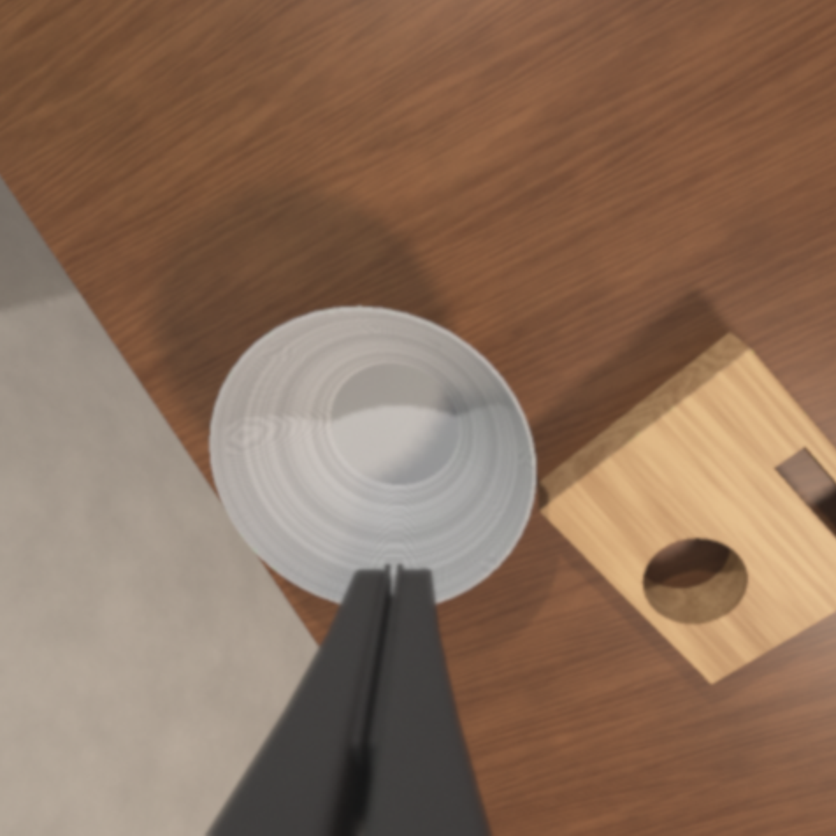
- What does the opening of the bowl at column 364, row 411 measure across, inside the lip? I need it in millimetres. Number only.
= 119
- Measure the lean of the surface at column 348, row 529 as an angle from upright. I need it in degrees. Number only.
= 38
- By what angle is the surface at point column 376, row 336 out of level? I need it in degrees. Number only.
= 52
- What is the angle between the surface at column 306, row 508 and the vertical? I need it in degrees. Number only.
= 37
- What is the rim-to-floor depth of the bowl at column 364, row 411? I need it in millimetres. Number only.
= 46
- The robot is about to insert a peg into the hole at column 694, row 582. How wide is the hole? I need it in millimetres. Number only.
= 42
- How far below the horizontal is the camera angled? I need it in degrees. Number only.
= 67
